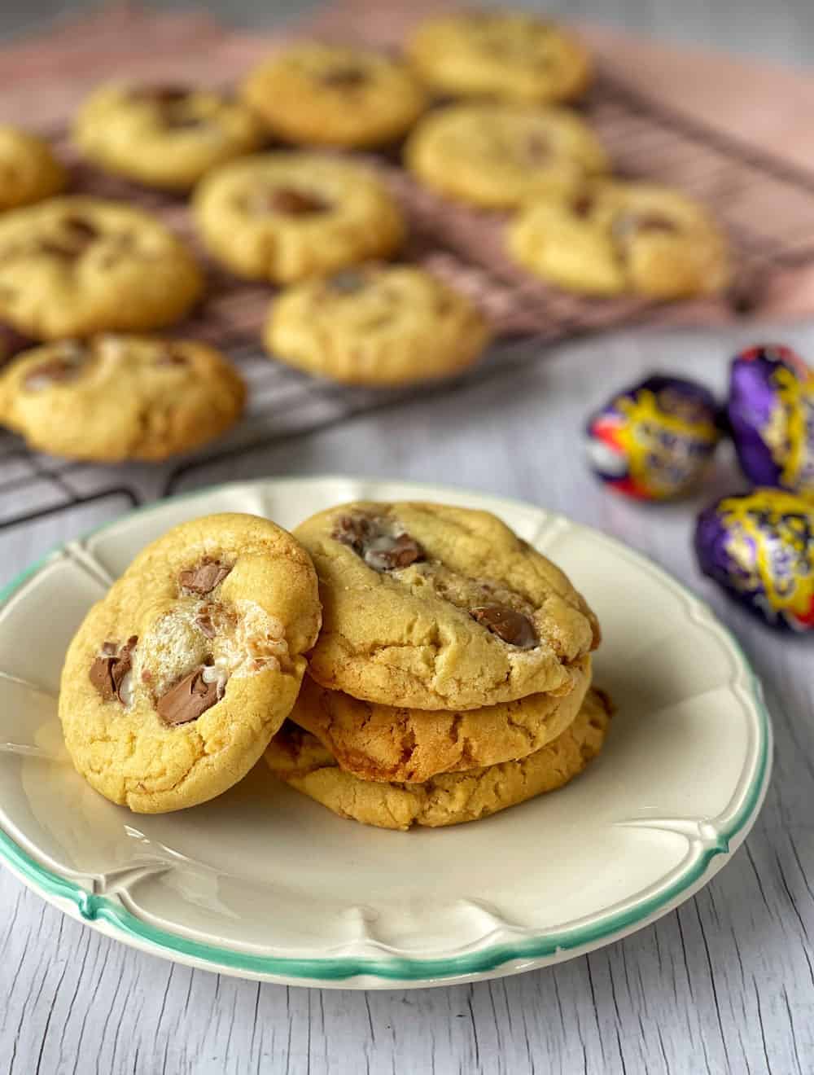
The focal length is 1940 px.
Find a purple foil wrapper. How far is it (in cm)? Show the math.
Pixel: (654, 437)
Edges: (595, 473), (714, 400)
Size in pixels = √((714 − 595)² + (473 − 400)²) = 140 px
Real size ≈ 4.1 cm
Distance from the camera = focal length × real size / size in pixels = 1940 × 4.1 / 140 = 56.8 cm
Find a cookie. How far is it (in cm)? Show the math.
Pixel: (446, 787)
Edges: (278, 778), (601, 748)
Size in pixels = √((601 − 278)² + (778 − 748)²) = 324 px
Real size ≈ 7.1 cm
Distance from the camera = focal length × real size / size in pixels = 1940 × 7.1 / 324 = 42.5 cm
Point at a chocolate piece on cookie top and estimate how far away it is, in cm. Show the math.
Pixel: (378, 541)
Edges: (336, 524), (423, 559)
Size in pixels = √((423 − 336)² + (559 − 524)²) = 94 px
Real size ≈ 2.1 cm
Distance from the camera = focal length × real size / size in pixels = 1940 × 2.1 / 94 = 43.3 cm
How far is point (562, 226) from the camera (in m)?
0.691
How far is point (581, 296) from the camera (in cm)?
69.5
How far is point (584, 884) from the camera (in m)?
0.403
